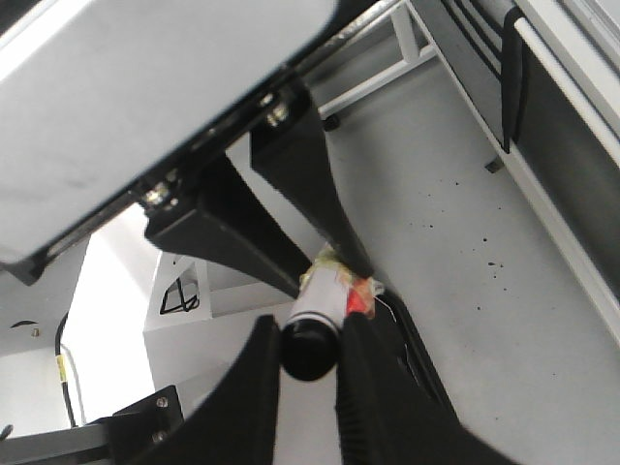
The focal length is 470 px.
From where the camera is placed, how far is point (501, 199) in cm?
104.9

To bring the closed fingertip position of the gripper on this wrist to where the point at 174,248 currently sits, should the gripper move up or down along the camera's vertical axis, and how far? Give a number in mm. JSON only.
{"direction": "up", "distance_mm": 24}

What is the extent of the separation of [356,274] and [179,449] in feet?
0.376

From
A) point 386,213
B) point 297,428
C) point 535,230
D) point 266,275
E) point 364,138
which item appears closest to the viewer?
point 266,275

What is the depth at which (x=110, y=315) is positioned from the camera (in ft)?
1.753

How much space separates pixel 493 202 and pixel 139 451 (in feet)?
2.913

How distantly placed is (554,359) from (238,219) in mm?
966

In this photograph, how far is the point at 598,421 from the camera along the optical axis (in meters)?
0.882

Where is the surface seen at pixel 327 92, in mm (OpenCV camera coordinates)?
(37, -343, 1255)

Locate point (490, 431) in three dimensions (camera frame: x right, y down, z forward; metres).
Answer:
(0.349, 0.413, 0.944)

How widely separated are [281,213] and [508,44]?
865mm

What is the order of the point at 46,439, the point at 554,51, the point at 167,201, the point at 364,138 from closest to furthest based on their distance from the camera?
the point at 167,201 < the point at 46,439 < the point at 554,51 < the point at 364,138

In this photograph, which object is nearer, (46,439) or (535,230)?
(46,439)

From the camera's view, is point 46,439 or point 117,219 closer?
point 46,439

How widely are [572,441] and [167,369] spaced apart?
2.524 feet

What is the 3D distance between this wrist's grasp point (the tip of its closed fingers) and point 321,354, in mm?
8

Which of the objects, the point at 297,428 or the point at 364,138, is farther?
the point at 364,138

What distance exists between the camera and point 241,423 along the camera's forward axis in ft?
0.231

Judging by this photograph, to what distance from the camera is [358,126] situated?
1.226m

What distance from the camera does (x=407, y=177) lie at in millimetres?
1142

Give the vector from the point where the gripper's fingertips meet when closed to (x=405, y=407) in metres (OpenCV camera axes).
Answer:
(0.014, -0.003, -0.043)

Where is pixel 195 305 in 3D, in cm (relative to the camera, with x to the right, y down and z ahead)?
(-14.5, 10.1, 57.9)

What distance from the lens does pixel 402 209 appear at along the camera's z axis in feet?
3.696

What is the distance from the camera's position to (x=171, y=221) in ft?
0.448

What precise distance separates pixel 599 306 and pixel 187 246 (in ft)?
1.956

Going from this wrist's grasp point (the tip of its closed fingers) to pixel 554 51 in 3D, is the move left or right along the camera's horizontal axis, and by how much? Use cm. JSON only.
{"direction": "right", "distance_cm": 17.3}

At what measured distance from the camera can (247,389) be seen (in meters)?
0.080
